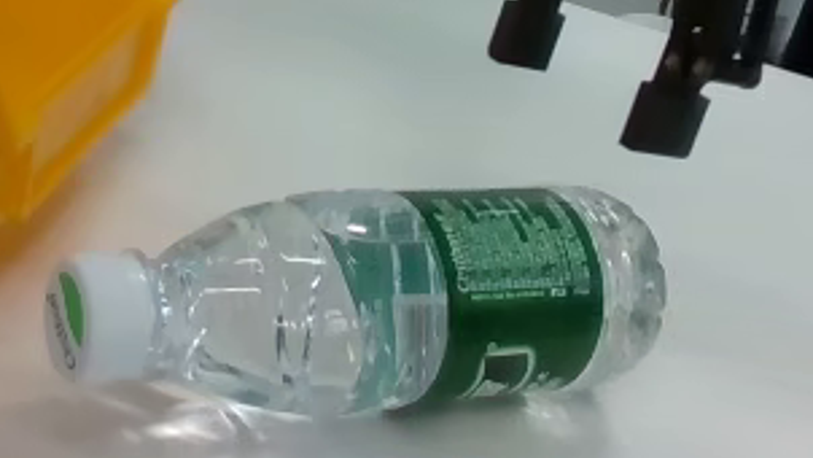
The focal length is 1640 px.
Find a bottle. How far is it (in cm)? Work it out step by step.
Position in the image: (329, 300)
Opposite edges: (347, 193), (363, 411)
Size in the image = √((363 - 347)² + (411 - 193)²) = 219 px
Physical size ≈ 5.7 cm
Distance from the camera = focal length · physical size / size in the image = 1640 · 5.7 / 219 = 42.7 cm
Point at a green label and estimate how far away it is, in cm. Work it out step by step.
Position in the image: (515, 251)
Opposite edges: (499, 192), (520, 393)
Size in the image = √((520 - 499)² + (393 - 192)²) = 202 px
Physical size ≈ 5.5 cm
Distance from the camera = focal length · physical size / size in the image = 1640 · 5.5 / 202 = 44.7 cm
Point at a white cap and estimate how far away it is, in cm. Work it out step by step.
Position in the image: (103, 311)
Opposite edges: (102, 254), (102, 383)
Size in the image = 383 - 254 = 129 px
Physical size ≈ 3.1 cm
Distance from the camera = focal length · physical size / size in the image = 1640 · 3.1 / 129 = 39.4 cm
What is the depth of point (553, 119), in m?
0.68
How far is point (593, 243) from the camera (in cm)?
46.0
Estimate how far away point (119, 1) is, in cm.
53.6
